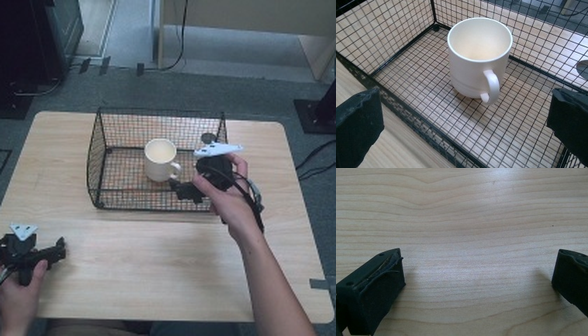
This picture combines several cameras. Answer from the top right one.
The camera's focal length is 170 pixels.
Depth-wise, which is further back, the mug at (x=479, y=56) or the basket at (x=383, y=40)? the basket
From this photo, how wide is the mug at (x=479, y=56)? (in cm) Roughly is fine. 7 cm
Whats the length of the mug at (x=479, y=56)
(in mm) 113 mm
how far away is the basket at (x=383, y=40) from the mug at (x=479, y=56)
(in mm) 226 mm
